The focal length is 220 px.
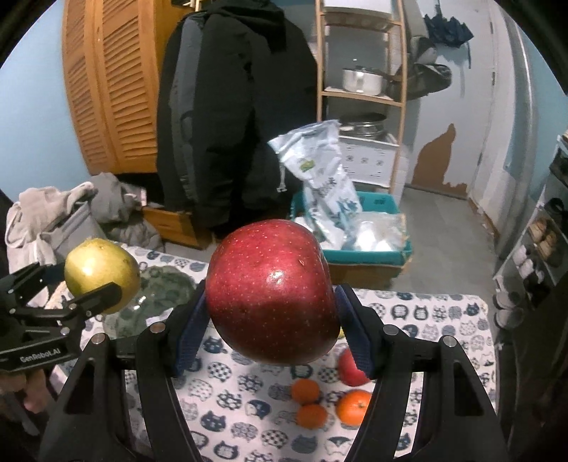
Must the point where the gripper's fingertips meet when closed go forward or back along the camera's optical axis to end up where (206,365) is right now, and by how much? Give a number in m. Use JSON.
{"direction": "forward", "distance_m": 0.180}

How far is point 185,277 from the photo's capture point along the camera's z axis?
457 mm

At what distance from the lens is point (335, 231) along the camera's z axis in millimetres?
601

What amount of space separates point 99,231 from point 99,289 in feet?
2.28

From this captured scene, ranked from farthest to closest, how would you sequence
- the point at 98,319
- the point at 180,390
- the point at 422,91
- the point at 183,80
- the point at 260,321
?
the point at 422,91 → the point at 183,80 → the point at 98,319 → the point at 180,390 → the point at 260,321

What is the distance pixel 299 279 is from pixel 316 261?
0.01m

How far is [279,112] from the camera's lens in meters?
0.55

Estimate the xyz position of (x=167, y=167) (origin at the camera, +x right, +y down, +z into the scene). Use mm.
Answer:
(-360, -210, 655)

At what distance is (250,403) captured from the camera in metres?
0.27

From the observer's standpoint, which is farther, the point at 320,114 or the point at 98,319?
the point at 320,114

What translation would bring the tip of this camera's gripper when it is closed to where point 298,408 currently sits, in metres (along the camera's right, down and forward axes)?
(0.038, 0.250, 0.136)

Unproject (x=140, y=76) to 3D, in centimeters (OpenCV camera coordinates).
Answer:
(-47.6, -54.4, 52.2)

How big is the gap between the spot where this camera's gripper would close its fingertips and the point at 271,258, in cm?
4.8

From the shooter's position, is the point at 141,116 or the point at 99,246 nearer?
the point at 99,246

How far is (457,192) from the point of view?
4.345 feet

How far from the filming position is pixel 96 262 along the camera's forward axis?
129 millimetres

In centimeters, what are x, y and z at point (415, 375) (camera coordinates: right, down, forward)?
(26.1, 26.8, 27.6)

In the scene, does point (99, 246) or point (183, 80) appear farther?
point (183, 80)

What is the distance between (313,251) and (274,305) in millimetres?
29

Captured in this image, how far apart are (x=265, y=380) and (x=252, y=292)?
12.39 inches

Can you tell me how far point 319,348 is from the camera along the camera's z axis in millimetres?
88

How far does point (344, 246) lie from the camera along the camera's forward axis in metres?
0.59

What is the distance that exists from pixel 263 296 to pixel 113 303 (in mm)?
132

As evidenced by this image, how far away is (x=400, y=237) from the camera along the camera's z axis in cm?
50.7

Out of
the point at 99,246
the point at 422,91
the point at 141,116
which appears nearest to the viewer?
the point at 99,246

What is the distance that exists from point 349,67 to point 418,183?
43.92 inches

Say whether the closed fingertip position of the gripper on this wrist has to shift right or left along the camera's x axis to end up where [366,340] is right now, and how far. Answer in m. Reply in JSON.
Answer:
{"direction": "right", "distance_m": 0.033}
